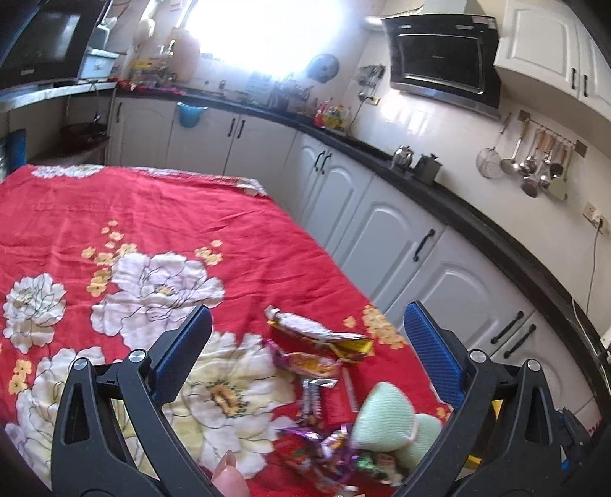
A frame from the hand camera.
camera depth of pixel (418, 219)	29 inches.
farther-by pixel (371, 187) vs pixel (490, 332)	18 inches.
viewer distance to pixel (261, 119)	54 inches.
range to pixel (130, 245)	11 inches.
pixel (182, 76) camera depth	52 inches.
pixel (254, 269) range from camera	14 inches.
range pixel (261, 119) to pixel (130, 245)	54 inches.
